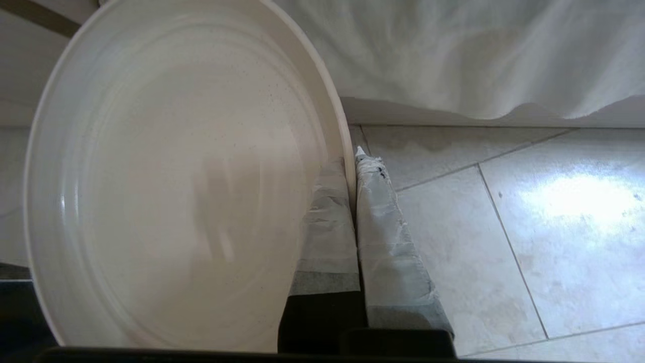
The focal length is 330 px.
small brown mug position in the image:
not in this picture
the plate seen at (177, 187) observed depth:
0.182 m
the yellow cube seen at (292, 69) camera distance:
can't see any yellow cube
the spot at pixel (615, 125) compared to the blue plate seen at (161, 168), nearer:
not in frame
